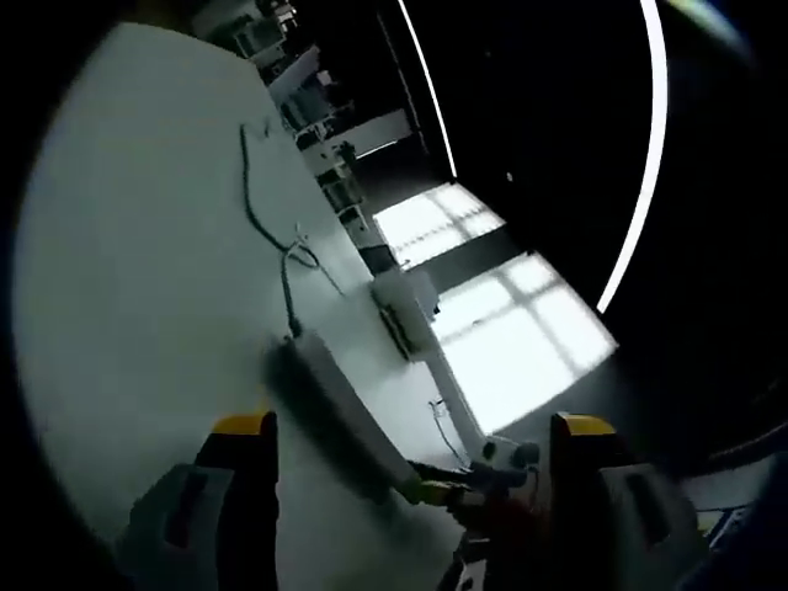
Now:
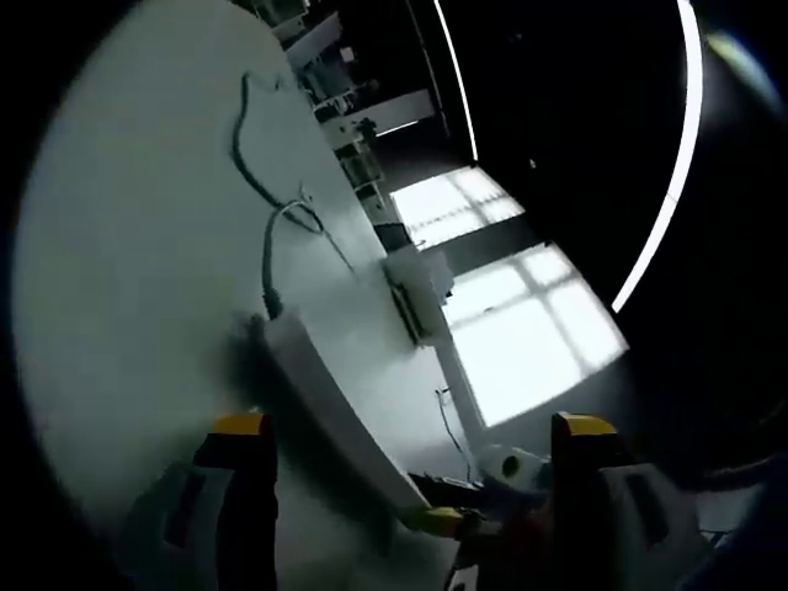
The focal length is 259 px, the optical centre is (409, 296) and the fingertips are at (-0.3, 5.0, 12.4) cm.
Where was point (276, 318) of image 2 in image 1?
[299, 336]
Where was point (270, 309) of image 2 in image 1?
[294, 330]
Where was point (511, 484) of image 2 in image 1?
[492, 465]
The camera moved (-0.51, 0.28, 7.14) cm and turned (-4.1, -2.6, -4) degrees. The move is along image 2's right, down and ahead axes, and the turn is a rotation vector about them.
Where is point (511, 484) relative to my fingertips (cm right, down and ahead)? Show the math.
Match in image 1: (492, 465)
Lens distortion: too large to triangulate
Depth by eye: about 21.2 cm
Right of the camera: about 11.1 cm
Down from the camera: about 20.6 cm
From the fingertips = (right, down, depth) - fingertips = (11.1, 20.6, 21.2) - (-0.3, 5.0, 12.4) = (11.4, 15.6, 8.8) cm
Between the fingers? no
